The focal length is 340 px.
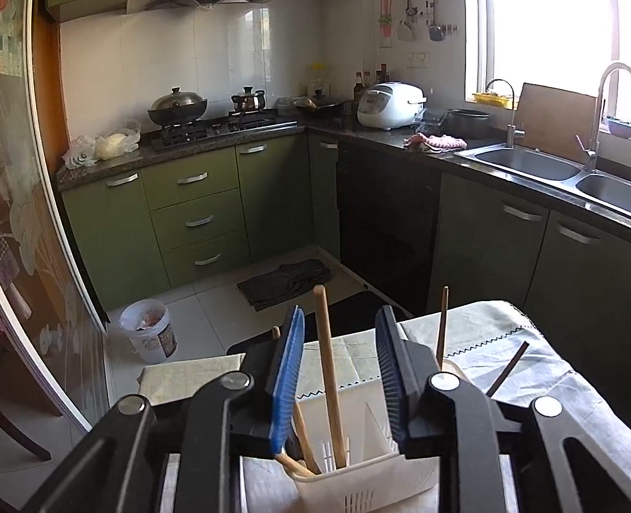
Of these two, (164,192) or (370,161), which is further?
(164,192)

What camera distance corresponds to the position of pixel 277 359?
0.308 ft

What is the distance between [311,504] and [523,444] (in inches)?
8.47

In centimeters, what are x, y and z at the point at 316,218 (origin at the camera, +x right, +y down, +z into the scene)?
(0.7, -21.2, 193.3)

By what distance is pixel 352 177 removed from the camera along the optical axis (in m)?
1.492

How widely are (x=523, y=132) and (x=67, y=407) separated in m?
1.824

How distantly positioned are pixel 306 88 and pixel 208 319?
161.2cm

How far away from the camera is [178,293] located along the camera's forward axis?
1748 mm

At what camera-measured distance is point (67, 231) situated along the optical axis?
50.95 inches

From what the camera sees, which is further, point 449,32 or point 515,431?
point 449,32

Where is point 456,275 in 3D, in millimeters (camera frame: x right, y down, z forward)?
(501, 73, 1151)

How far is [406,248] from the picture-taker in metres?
1.349

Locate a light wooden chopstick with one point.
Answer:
[330,381]

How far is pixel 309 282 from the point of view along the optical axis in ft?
5.973

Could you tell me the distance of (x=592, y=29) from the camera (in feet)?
2.670

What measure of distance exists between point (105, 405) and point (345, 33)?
7.749 ft

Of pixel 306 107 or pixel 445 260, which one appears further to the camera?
pixel 306 107

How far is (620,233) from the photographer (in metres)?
0.579
